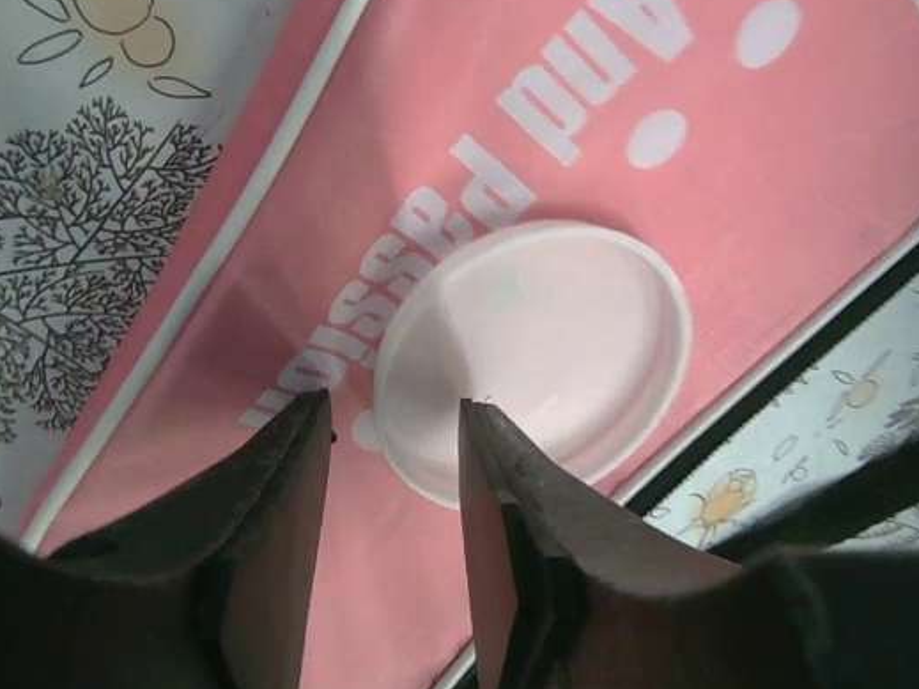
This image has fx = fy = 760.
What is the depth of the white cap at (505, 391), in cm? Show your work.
True size ≈ 6.5 cm
Opposite edges: (418, 494), (635, 239)
Size in pixels = √((635 − 418)² + (494 − 239)²) = 335 px
Distance from the camera = focal length × true size / size in pixels = 760 × 6.5 / 335 = 14.7 cm
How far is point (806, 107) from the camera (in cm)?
14.0
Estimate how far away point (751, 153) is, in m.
0.141
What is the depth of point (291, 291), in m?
0.129
